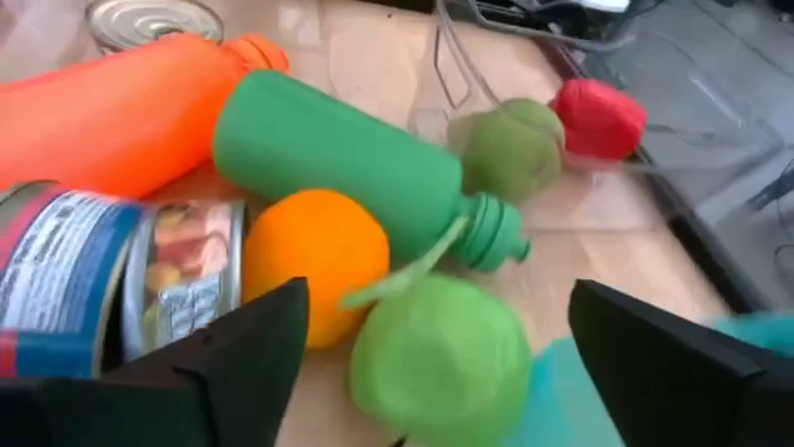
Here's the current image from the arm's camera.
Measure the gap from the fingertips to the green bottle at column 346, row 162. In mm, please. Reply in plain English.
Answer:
Measured at the fingertips, my distance to the green bottle at column 346, row 162 is 101 mm.
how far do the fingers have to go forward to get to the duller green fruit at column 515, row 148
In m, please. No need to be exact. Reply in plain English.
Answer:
In the gripper's forward direction, the gap from the tips to the duller green fruit at column 515, row 148 measures 0.16 m.
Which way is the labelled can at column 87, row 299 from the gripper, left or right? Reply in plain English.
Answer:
To grasp the labelled can at column 87, row 299, the jaws have to slide left.
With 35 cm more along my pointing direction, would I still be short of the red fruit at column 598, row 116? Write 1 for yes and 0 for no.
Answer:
0
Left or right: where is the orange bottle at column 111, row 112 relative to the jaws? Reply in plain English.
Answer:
The orange bottle at column 111, row 112 is positioned to the gripper's left.
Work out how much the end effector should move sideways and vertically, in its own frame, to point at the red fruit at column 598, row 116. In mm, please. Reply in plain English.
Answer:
To line the gripper up with the red fruit at column 598, row 116 in its own frame, it should move 156 mm to the right and 24 mm up.
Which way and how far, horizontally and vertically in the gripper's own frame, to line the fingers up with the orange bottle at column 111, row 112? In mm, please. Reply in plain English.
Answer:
The in-plane displacement from the gripper axis to the orange bottle at column 111, row 112 amounts to 144 mm to the left and 40 mm up.
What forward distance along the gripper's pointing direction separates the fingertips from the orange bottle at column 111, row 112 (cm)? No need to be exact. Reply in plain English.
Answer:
To be level with the orange bottle at column 111, row 112, the gripper must still advance 9 cm.
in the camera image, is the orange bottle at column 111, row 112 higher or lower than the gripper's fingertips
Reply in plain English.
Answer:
In the camera image, the orange bottle at column 111, row 112 appears higher than the gripper's fingertips.
